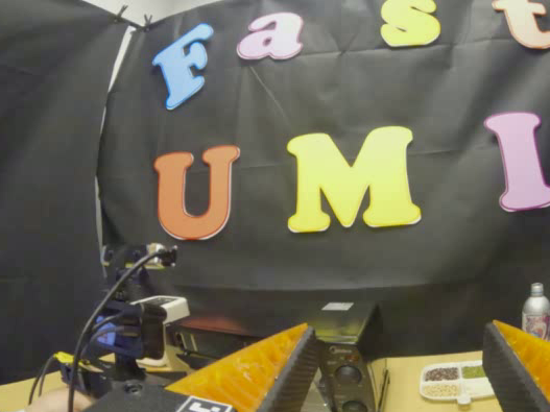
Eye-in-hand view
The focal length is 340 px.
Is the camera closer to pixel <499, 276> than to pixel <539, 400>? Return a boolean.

False

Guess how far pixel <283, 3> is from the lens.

Roughly 104 cm from the viewpoint.

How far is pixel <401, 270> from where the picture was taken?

The camera is 79 cm from pixel <401, 270>.

